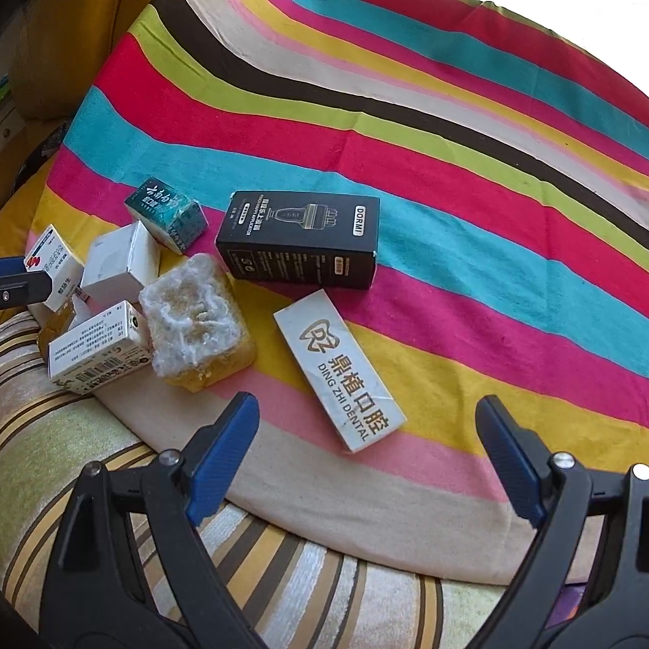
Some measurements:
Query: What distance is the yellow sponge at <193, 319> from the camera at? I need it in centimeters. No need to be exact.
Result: Roughly 13 centimeters.
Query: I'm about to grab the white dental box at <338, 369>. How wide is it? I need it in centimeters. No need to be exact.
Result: Roughly 3 centimeters.
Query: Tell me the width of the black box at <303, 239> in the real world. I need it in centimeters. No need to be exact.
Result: Roughly 5 centimeters.
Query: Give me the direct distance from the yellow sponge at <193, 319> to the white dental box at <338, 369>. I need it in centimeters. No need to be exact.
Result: Roughly 7 centimeters.
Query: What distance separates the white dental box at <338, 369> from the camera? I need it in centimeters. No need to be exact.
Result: Roughly 14 centimeters.
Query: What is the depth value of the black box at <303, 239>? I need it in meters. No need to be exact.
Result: Roughly 0.14 meters.
